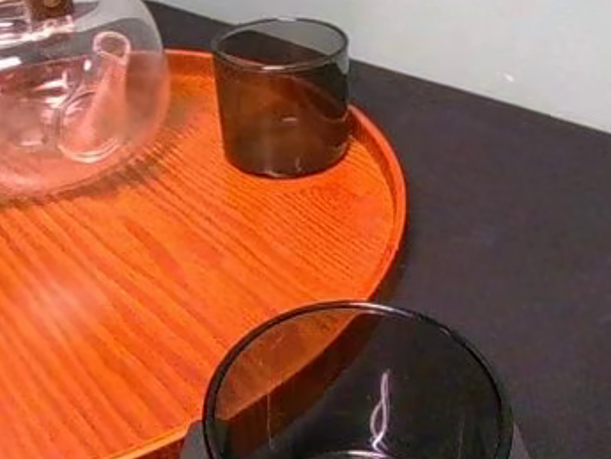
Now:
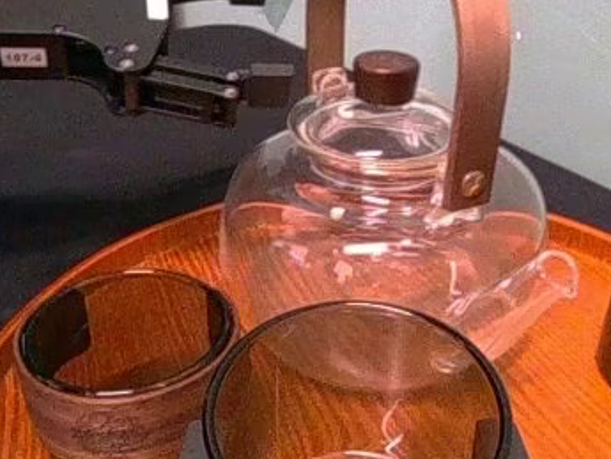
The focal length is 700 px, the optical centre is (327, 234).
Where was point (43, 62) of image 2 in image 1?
out of view
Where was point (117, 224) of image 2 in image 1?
out of view
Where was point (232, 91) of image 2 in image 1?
out of view
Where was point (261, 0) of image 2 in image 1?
out of view
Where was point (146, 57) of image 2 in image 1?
out of view
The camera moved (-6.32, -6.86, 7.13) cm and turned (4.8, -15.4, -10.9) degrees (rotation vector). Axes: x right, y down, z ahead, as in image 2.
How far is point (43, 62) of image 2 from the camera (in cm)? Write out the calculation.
Same point in image 1: out of view, so can't triangulate
Depth ≈ 30.1 cm
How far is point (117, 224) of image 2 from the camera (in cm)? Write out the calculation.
Same point in image 1: out of view, so can't triangulate
Depth ≈ 41.5 cm
